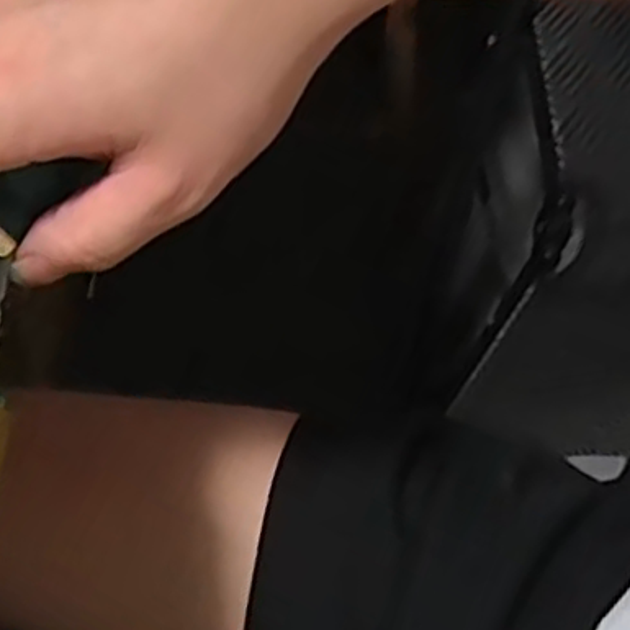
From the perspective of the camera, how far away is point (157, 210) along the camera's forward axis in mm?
221

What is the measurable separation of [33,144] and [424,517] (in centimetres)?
26.6

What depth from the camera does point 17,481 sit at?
394mm

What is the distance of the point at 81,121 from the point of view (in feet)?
0.66

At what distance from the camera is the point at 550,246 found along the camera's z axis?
2.729ft

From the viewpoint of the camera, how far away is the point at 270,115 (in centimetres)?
21.9

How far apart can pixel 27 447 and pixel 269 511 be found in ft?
0.36

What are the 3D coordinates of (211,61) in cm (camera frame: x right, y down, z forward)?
(-2.3, -5.7, 20.8)

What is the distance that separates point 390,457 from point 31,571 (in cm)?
16.4

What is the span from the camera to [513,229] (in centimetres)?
134.6

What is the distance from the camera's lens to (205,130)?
0.698 ft

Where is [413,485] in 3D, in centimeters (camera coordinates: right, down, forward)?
(4.0, 7.3, 42.2)

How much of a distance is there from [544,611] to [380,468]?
0.275 feet

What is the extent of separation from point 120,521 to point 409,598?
12.2 cm

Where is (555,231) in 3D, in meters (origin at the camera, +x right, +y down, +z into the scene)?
(0.197, -0.071, 0.828)

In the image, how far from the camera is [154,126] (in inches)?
8.13

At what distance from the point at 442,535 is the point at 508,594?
3.3cm

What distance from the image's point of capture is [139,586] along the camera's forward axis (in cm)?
39.8
